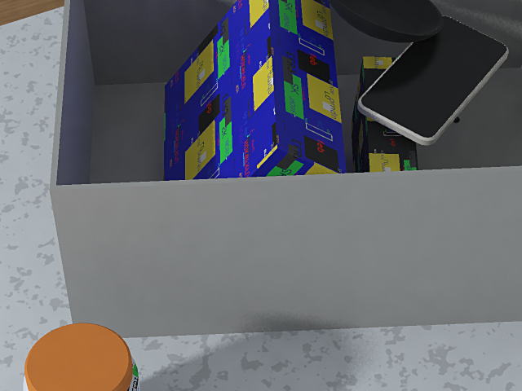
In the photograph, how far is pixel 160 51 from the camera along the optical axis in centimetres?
143.3

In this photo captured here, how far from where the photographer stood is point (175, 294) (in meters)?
1.221

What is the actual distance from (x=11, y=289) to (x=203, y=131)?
202 millimetres

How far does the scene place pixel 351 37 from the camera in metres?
1.429

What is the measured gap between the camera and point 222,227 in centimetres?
116.9

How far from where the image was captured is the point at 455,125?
55.57 inches

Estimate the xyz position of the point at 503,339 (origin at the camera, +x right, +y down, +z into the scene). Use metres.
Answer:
(0.190, 0.112, 1.247)

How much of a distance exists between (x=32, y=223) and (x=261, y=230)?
259 mm

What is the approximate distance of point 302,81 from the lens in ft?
4.054

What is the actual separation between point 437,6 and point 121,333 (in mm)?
412

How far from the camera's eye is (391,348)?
1243 mm

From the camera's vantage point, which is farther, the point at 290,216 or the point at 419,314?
the point at 419,314

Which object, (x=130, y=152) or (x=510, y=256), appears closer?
(x=510, y=256)

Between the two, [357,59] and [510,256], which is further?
[357,59]

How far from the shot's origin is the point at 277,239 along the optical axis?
1180 millimetres

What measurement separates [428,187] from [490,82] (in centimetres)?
33.0

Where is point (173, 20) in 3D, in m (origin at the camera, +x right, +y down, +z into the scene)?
(-0.077, -0.154, 1.408)
